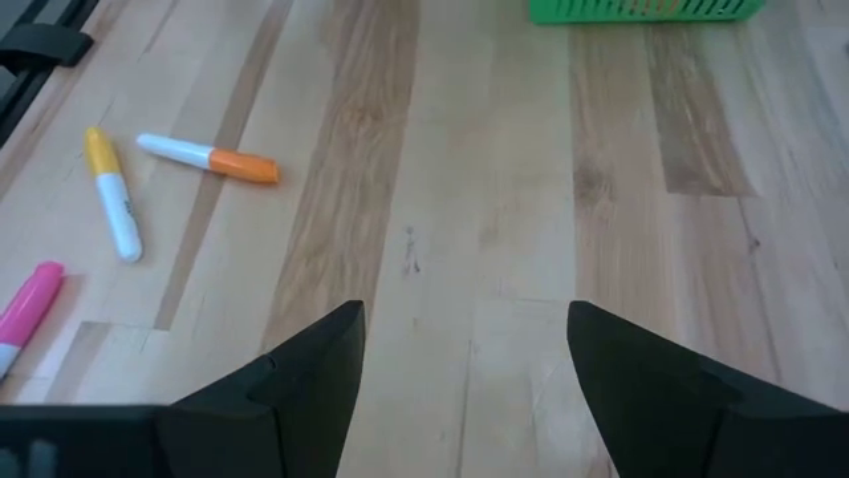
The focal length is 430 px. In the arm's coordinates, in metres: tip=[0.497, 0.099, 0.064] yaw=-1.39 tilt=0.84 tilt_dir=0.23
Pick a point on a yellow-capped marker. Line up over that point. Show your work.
Yellow-capped marker: pixel (101, 157)
Spot straight below the gripper: (461, 369)
Offset right in the picture ≈ -0.183 m
Offset up in the picture ≈ 0.106 m
Picture right, in the arm's axes = (cos(yaw), sin(yaw)) = (cos(-1.39), sin(-1.39)) = (0.180, -0.984)
Picture up, in the arm's axes = (-sin(yaw), cos(yaw)) = (0.984, 0.180)
Move = offset right × picture right + offset up × picture up = -0.183 × (0.180, -0.984) + 0.106 × (0.984, 0.180) = (0.071, 0.199) m
New position = tip + move = (0.497, 0.099) + (0.071, 0.199) = (0.568, 0.298) m
Length of the move = √(0.071² + 0.199²) = 0.211 m
Lined up already (within 0.02 m)? 0.211 ≥ 0.02, so no
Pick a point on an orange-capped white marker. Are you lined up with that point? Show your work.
Orange-capped white marker: pixel (246, 166)
Spot straight below the gripper: (461, 369)
Offset right in the picture ≈ -0.104 m
Offset up in the picture ≈ 0.097 m
Picture right, in the arm's axes = (cos(yaw), sin(yaw)) = (cos(-1.39), sin(-1.39)) = (0.180, -0.984)
Picture up, in the arm's axes = (-sin(yaw), cos(yaw)) = (0.984, 0.180)
Move = offset right × picture right + offset up × picture up = -0.104 × (0.180, -0.984) + 0.097 × (0.984, 0.180) = (0.077, 0.120) m
New position = tip + move = (0.497, 0.099) + (0.077, 0.120) = (0.574, 0.219) m
Length of the move = √(0.077² + 0.120²) = 0.143 m
Lined up (within 0.02 m)? 0.143 ≥ 0.02, so no
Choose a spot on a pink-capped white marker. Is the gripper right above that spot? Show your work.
Pink-capped white marker: pixel (28, 310)
Spot straight below the gripper: (461, 369)
Offset right in the picture ≈ -0.191 m
Offset up in the picture ≈ 0.025 m
Picture right, in the arm's axes = (cos(yaw), sin(yaw)) = (cos(-1.39), sin(-1.39)) = (0.180, -0.984)
Picture up, in the arm's axes = (-sin(yaw), cos(yaw)) = (0.984, 0.180)
Move = offset right × picture right + offset up × picture up = -0.191 × (0.180, -0.984) + 0.025 × (0.984, 0.180) = (-0.010, 0.192) m
New position = tip + move = (0.497, 0.099) + (-0.010, 0.192) = (0.487, 0.291) m
Length of the move = √((-0.010)² + 0.192²) = 0.192 m
Lined up (within 0.02 m)? 0.192 ≥ 0.02, so no
